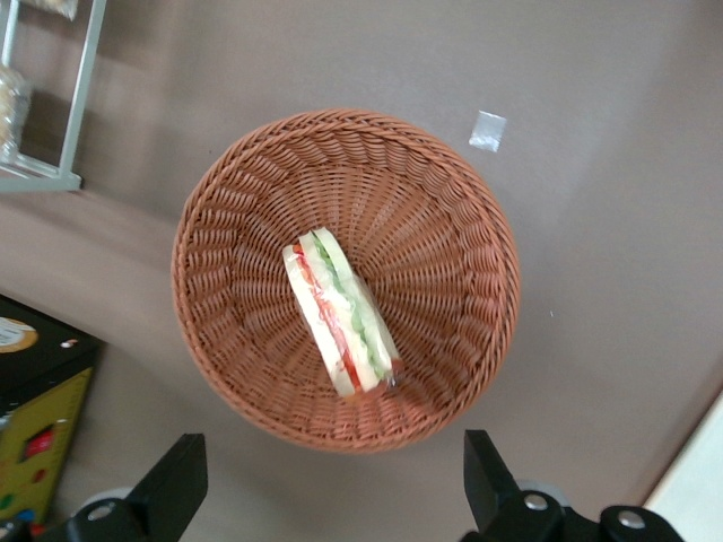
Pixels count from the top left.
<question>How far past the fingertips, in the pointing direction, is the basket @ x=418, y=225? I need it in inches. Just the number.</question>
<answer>9.4</answer>
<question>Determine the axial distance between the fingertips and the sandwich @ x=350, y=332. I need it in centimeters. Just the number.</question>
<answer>15.8</answer>
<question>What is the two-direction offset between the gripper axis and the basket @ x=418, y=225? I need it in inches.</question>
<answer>right: 2.4; up: 2.4</answer>
